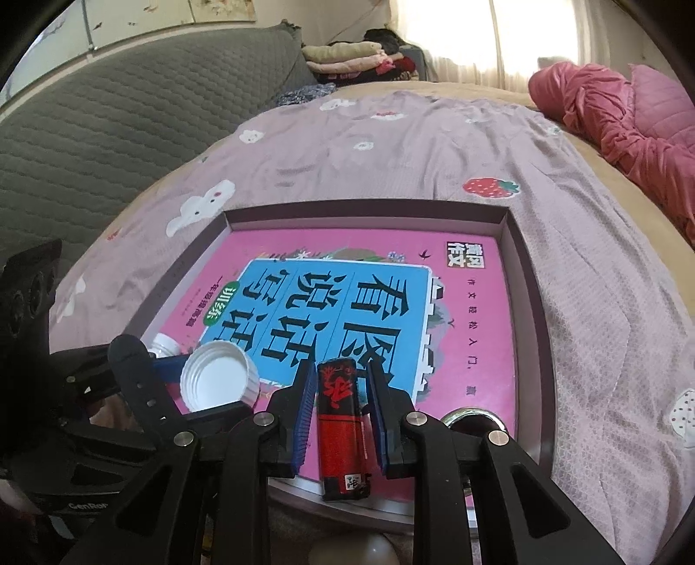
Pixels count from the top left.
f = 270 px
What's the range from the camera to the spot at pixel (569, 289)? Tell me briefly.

15.9 cm or so.

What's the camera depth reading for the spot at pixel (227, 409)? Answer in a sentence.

It's about 11.9 cm away.

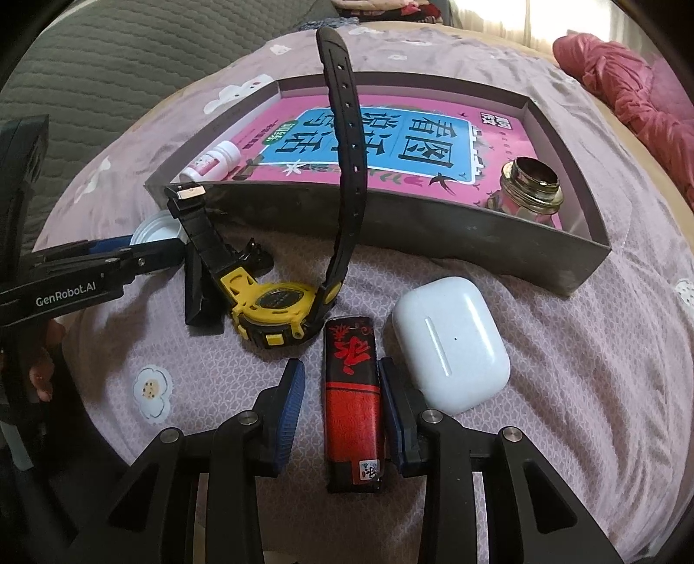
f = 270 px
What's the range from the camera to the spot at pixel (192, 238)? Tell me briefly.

12.0 cm or so.

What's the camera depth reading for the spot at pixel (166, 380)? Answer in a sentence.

It's about 11.6 cm away.

